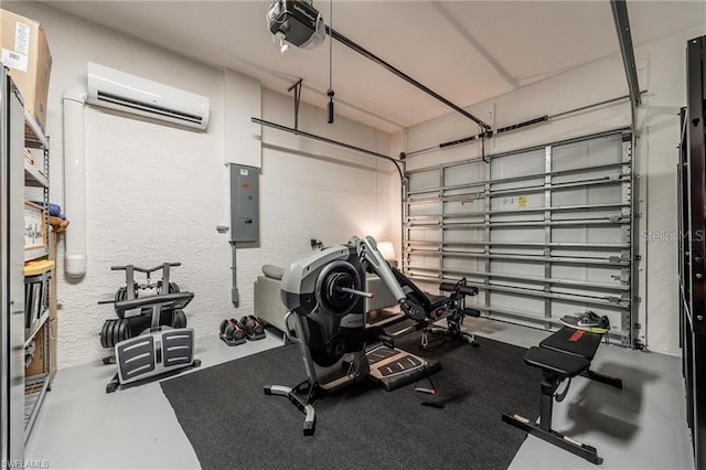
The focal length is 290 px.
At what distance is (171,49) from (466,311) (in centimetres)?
457

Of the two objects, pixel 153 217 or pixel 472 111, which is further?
pixel 472 111

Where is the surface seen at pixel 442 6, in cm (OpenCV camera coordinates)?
(80, -205, 258)

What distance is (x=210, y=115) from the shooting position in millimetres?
3562

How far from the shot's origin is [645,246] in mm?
3092

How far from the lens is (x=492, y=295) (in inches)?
170

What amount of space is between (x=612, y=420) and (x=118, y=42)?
533 cm

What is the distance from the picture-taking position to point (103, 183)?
2863 millimetres

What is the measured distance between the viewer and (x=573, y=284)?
355 cm

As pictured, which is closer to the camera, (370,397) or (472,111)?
(370,397)

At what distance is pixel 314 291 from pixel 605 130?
3787mm

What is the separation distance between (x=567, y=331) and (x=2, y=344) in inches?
132

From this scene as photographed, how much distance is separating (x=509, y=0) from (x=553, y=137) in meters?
1.93

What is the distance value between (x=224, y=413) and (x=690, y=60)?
3.12 meters

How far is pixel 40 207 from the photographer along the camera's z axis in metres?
2.13

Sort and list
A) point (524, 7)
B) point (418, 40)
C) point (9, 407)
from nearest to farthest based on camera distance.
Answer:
point (9, 407) < point (524, 7) < point (418, 40)

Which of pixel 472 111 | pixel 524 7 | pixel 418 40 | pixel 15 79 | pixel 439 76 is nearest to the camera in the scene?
pixel 15 79

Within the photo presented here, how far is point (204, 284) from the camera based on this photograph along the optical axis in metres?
3.51

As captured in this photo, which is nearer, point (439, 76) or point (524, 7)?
point (524, 7)

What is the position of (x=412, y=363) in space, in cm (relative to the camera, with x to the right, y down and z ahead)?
(54, 117, 262)

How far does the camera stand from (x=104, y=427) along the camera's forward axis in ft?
6.10

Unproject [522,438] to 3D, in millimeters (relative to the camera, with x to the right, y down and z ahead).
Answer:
(1030, 1238, 1754)

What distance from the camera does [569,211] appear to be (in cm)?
362
